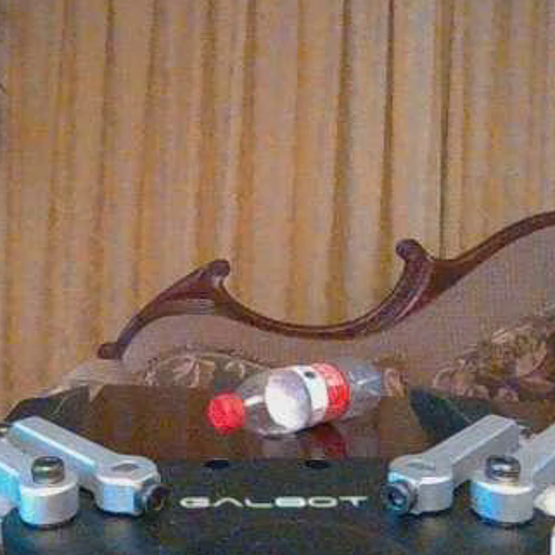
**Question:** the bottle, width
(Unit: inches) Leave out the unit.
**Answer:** 2.4

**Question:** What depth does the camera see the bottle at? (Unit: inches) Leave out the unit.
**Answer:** 26.4

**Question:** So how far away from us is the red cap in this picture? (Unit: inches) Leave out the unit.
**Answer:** 24.6

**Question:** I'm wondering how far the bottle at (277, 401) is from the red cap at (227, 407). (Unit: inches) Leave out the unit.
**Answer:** 2.7

